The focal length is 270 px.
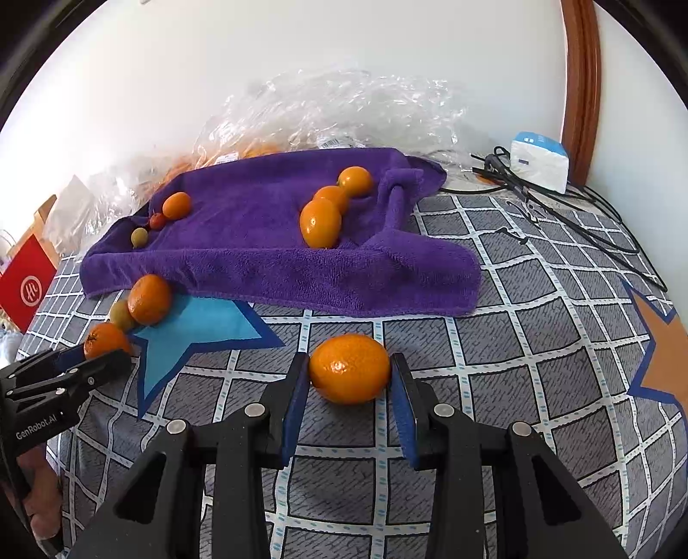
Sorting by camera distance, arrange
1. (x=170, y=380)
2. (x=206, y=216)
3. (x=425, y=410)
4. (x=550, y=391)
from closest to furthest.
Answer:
(x=425, y=410) → (x=550, y=391) → (x=170, y=380) → (x=206, y=216)

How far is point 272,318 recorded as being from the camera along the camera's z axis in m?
0.16

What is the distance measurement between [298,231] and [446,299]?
132 millimetres

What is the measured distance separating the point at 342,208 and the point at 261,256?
0.299ft

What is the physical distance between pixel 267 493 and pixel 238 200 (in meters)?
0.29

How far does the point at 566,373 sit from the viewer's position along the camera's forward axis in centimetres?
10.5

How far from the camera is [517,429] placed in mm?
62

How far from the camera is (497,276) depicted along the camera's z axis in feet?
0.54

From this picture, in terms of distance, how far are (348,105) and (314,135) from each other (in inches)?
2.97

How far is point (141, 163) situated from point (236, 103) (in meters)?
0.21

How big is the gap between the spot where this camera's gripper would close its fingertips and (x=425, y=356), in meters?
0.04

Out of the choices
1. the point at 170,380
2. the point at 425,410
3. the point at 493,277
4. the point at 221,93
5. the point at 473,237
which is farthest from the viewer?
the point at 221,93

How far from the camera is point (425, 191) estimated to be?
26.2 cm

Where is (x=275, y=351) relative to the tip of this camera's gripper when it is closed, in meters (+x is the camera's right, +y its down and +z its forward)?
(-0.043, -0.003, 0.016)

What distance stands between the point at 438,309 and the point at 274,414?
110 mm

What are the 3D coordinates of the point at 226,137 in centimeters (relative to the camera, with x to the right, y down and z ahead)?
(-20.8, -26.1, 35.5)

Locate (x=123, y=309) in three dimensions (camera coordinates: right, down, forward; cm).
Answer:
(-18.2, 1.4, 15.5)

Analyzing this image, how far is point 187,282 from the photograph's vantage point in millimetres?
174

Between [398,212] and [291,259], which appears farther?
[398,212]

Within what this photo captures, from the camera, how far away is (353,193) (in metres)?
0.24

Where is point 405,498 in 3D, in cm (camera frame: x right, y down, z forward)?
(2.4, 8.7, 8.5)

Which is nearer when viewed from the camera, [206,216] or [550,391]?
[550,391]

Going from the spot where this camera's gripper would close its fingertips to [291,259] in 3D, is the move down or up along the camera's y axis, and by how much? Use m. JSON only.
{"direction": "up", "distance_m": 0.055}

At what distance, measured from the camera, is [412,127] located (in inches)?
12.92

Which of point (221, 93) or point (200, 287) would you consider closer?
point (200, 287)

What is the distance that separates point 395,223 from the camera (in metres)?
0.16

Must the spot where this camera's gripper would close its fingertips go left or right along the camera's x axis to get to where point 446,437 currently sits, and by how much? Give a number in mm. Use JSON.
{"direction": "right", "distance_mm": 27}
